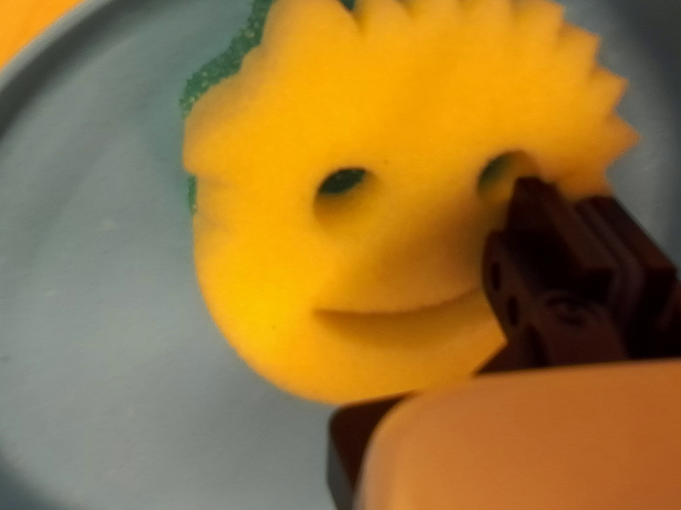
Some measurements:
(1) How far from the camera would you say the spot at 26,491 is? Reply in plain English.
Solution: About 0.204 m.
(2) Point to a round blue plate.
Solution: 45,318
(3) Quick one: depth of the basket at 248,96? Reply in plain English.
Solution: I can't see the basket here.
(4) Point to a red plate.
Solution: This image doesn't seem to have a red plate in it.
